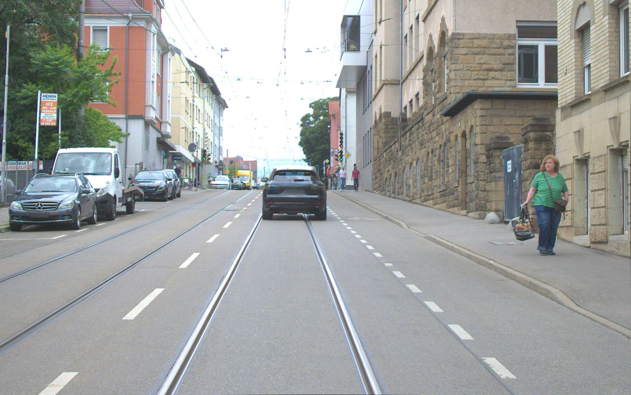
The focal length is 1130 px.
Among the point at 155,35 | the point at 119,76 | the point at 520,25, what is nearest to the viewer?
the point at 520,25

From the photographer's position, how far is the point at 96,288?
14.5 meters

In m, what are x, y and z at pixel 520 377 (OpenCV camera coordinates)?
(1.61, 1.42, 8.75)

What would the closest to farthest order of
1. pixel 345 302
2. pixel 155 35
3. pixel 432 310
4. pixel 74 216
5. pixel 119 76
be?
pixel 432 310, pixel 345 302, pixel 74 216, pixel 119 76, pixel 155 35

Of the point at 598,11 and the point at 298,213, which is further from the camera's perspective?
the point at 298,213

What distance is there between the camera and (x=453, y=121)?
40.3m

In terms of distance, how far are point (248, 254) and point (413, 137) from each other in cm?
3424

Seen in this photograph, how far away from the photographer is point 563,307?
43.2 feet

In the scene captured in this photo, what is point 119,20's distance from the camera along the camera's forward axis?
73136 mm

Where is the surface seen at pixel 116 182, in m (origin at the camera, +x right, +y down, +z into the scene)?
(-5.96, -0.31, 34.04)

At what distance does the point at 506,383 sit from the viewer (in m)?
8.38

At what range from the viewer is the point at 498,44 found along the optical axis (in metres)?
38.3

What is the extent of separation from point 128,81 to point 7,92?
13.3m

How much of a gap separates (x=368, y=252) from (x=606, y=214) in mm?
4404

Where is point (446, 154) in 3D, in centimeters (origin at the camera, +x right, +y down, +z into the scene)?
(494, -145, 4196)

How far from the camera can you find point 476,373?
8847 mm

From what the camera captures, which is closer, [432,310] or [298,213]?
[432,310]

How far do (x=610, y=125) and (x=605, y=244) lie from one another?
2.14 meters

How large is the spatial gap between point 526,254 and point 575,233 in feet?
10.4

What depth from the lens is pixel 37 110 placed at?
47.4 metres

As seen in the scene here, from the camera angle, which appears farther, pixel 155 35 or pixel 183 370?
pixel 155 35

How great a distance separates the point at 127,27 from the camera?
240 feet

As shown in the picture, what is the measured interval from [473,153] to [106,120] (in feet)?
90.3
